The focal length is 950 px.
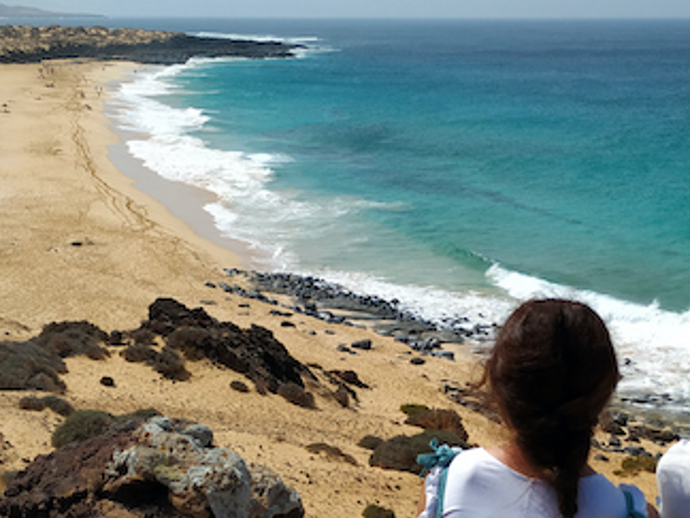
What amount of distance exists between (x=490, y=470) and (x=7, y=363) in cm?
1280

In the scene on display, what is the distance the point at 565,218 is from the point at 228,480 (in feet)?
91.6

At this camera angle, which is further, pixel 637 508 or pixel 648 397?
pixel 648 397

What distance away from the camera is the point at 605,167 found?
42200 mm

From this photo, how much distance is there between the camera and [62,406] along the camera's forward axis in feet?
41.5

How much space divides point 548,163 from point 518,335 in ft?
136

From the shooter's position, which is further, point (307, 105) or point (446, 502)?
point (307, 105)

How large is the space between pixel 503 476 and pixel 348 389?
14381mm

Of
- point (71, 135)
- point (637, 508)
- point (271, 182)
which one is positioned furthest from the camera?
point (71, 135)

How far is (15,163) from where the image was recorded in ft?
120

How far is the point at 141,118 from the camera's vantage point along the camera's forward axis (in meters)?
53.4

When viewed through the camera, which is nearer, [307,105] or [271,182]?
[271,182]

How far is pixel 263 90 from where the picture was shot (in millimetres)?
73270

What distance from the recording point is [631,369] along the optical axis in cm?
1926

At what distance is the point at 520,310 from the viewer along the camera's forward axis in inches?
112

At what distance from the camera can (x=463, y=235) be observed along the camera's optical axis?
29880 mm

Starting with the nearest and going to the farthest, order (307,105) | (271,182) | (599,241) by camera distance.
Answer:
(599,241) → (271,182) → (307,105)

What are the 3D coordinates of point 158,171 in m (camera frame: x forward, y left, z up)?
(37.83, 7.36, 3.39)

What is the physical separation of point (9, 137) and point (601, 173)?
2574cm

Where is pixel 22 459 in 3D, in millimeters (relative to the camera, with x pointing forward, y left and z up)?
(10544, 3659, -2270)

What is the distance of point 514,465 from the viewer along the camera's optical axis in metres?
2.85

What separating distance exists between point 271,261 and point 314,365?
900 centimetres

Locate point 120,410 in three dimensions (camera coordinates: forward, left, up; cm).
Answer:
(1320, 317, -214)
